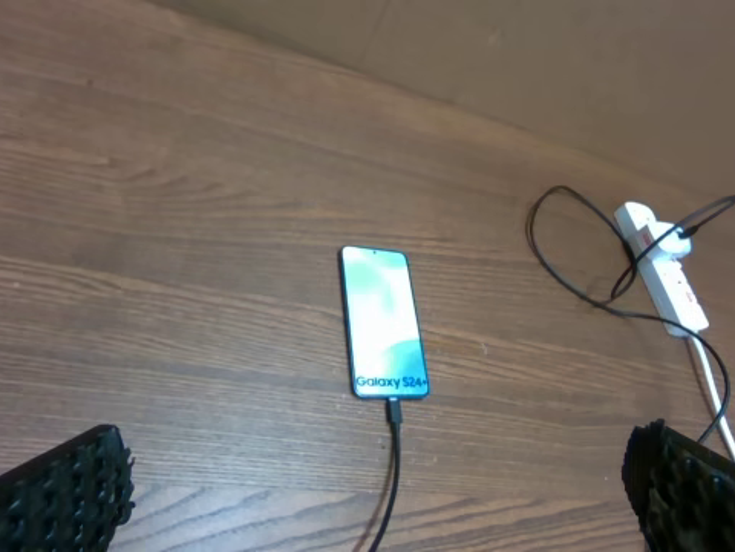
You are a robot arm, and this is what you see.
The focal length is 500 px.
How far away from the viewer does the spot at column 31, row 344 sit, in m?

0.361 meters

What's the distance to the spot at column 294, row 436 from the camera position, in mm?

402 millimeters

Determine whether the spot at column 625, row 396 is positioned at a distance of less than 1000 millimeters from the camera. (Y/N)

Y

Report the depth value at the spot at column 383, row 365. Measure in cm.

45.7 centimeters

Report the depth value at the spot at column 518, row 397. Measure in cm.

50.8 centimeters

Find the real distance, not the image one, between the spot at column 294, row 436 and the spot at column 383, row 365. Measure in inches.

4.1 inches

